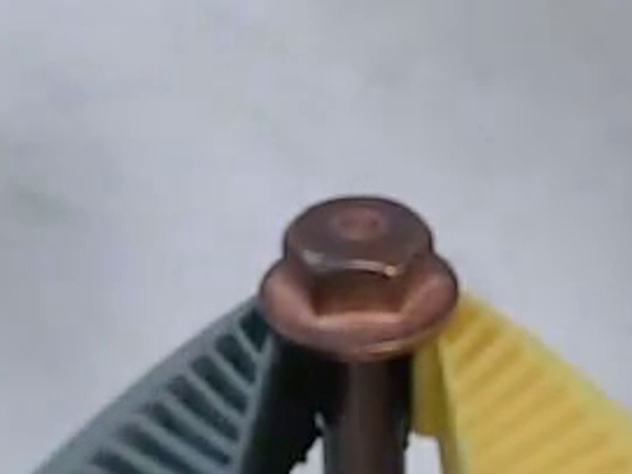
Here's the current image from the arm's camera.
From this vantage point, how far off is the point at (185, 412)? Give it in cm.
Looks like 10.5 centimetres.
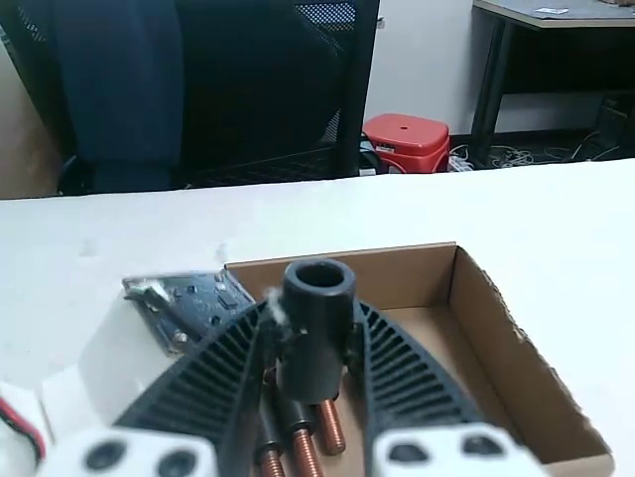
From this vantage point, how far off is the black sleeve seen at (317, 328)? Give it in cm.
Looks like 11.7 centimetres.
